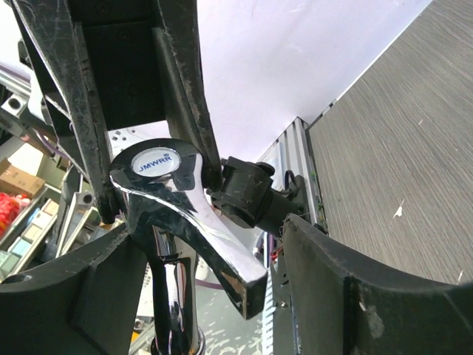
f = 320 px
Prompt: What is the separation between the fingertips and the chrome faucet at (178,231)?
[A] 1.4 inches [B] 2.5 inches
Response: B

